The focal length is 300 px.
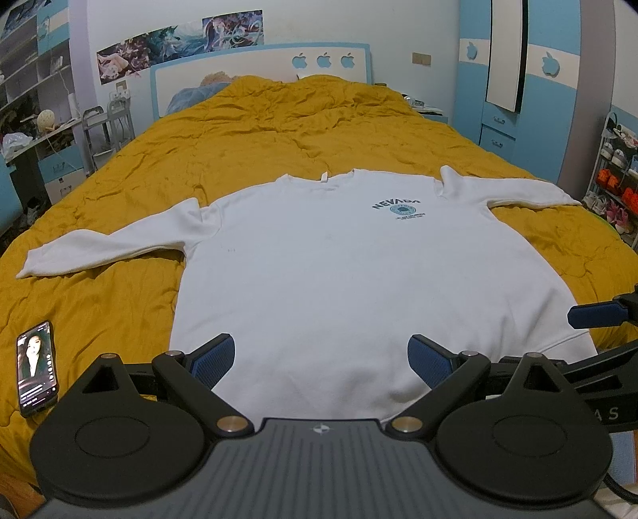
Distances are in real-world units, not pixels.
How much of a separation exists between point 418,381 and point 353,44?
2.315m

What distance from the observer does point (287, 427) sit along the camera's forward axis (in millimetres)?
60

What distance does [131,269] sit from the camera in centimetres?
40.0

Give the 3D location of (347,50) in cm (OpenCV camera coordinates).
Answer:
(21.3, -160.3, 175.5)

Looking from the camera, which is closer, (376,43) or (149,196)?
(149,196)

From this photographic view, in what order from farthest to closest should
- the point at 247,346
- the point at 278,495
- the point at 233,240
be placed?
the point at 233,240 → the point at 247,346 → the point at 278,495

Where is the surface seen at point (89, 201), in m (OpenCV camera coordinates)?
(-0.675, -0.196, 0.664)

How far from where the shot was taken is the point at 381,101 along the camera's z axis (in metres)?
1.569

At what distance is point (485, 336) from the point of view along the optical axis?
0.266m

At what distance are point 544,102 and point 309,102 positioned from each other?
1.473 m

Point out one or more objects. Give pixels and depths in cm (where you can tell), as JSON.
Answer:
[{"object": "phone", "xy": [35, 373]}, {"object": "shoe rack", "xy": [614, 184]}, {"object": "yellow bedspread", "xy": [279, 132]}, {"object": "white sweatshirt", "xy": [339, 272], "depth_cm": 35.7}]

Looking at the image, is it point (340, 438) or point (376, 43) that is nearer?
point (340, 438)

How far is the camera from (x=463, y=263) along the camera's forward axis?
36.9 centimetres

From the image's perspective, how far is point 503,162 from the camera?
813mm

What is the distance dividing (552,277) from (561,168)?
65.01 inches

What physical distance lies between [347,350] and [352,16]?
7.806 ft

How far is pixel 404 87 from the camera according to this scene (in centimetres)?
203.1

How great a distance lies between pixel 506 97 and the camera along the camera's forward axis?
4.945ft
